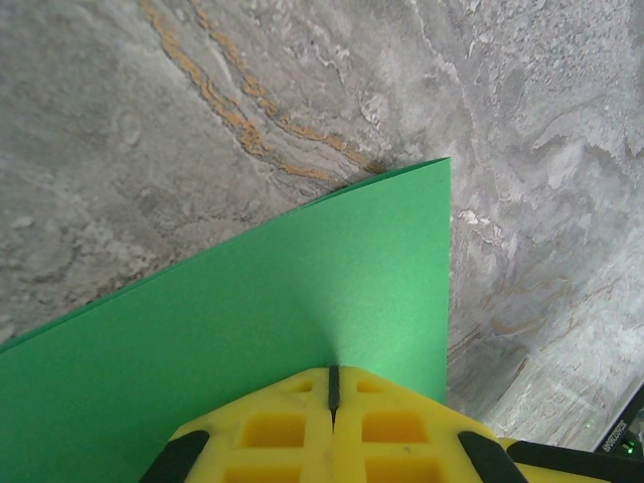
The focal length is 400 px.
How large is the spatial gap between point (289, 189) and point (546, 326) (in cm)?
15.7

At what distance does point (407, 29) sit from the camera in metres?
0.077

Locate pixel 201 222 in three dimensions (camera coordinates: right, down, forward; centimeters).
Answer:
(-2.0, -0.3, 6.3)

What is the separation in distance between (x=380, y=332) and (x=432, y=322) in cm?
2.1

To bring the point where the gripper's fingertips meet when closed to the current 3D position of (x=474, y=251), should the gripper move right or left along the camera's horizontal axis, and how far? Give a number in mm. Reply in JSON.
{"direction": "right", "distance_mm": 43}

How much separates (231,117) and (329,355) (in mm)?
56

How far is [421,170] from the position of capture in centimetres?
8.9

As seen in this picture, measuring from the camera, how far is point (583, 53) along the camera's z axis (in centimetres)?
12.3

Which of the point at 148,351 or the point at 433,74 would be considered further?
the point at 433,74

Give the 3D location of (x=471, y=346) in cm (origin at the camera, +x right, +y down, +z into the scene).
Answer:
(5.0, 3.6, 13.6)

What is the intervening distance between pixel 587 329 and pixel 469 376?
4.77 inches

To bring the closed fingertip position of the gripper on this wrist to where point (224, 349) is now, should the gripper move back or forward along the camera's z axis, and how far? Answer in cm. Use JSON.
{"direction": "back", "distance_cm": 2.0}

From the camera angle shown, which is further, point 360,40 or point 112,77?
point 360,40

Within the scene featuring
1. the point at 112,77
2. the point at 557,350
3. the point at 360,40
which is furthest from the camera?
the point at 557,350

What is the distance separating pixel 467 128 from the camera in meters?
0.098

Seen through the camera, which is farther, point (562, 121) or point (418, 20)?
point (562, 121)

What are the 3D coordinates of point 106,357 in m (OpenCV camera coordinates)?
(-0.034, 0.018, 0.060)

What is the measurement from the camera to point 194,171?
6.0cm

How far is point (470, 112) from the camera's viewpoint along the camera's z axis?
0.097m

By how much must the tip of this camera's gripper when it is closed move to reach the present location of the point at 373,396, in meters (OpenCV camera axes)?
(0.007, -0.006, -0.019)

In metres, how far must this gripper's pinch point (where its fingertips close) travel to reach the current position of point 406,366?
0.027

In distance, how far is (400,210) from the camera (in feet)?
0.294

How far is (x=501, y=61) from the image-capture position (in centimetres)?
9.9

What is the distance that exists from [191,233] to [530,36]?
3.96 inches

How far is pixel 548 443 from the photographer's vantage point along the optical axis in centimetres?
24.4

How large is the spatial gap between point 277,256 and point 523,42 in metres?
0.087

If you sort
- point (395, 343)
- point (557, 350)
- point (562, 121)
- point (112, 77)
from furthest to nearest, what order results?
1. point (557, 350)
2. point (562, 121)
3. point (395, 343)
4. point (112, 77)
